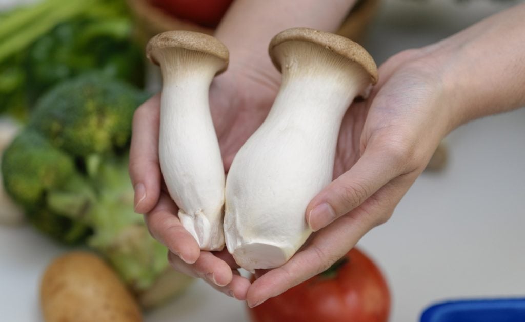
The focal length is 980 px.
| the broccoli at pixel (x=87, y=115) depth from viewpoint (millimetres) | 658 |
| distance from camera to the mushroom stem at pixel (x=291, y=150) (millimetres) | 481 |
| closer: the tomato at pixel (x=332, y=296) or the mushroom cap at pixel (x=327, y=43) | mushroom cap |
| measured depth of point (x=259, y=84) (millimetres) | 576 |
